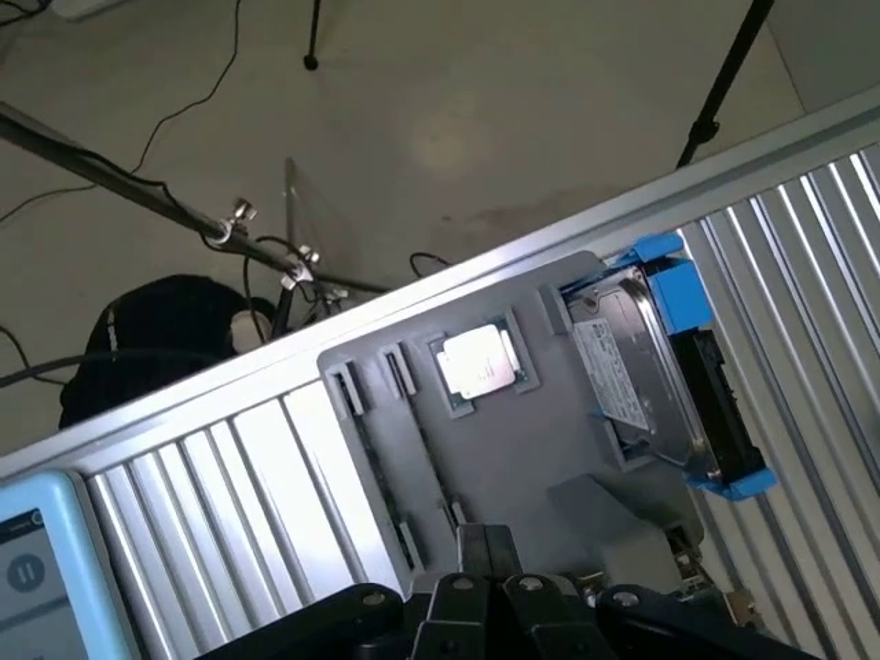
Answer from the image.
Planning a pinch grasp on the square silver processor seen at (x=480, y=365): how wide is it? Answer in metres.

0.050

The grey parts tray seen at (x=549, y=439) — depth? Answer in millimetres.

369

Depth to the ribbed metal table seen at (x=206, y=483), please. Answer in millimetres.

376

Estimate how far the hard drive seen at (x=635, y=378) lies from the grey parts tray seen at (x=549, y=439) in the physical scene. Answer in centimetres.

11.6

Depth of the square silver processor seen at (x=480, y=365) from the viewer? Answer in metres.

0.358

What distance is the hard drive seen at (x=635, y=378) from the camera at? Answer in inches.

10.5

